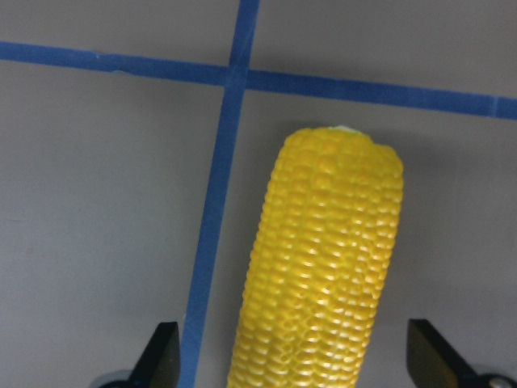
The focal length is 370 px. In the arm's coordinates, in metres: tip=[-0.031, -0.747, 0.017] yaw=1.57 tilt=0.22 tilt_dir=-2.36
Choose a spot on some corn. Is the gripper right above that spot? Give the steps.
Corn: at (325, 240)
Where the gripper would land: (289, 329)
Gap right in the image ~ 0.015 m
Gap up in the image ~ 0.040 m
Image right, in the arm's axes = (cos(yaw), sin(yaw)) = (cos(1.57), sin(1.57)) = (0.001, 1.000)
Image up, in the arm's axes = (-sin(yaw), cos(yaw)) = (-1.000, 0.001)
Move = gap right * image right + gap up * image up = 0.015 * (0.001, 1.000) + 0.040 * (-1.000, 0.001) = (-0.040, 0.015) m
Target = tip + move = (-0.031, -0.747) + (-0.040, 0.015) = (-0.071, -0.732) m
Distance to move = sqrt((-0.040)**2 + 0.015**2) = 0.043 m
Lined up (within 0.02 m)? 0.043 >= 0.02, so no
